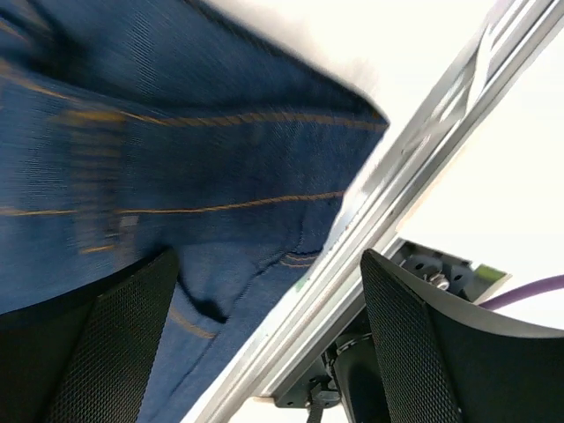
farther from camera: the spot at pixel (525, 134) than the spot at pixel (249, 30)? True or false?
=> True.
Give me the range from the camera to the spot at pixel (119, 29). Give it in centimeters. Round it. Don't use digits.
=> Eleven centimetres.
How far apart, point to point, are the denim at (176, 176) and the spot at pixel (412, 84)? Give it in centimeters. Round it. Don't use digits.
=> Twelve centimetres.
What's the range from the camera to the denim at (176, 176)? Give it in centimeters. Round it. Don't use digits.
=> Fourteen centimetres.
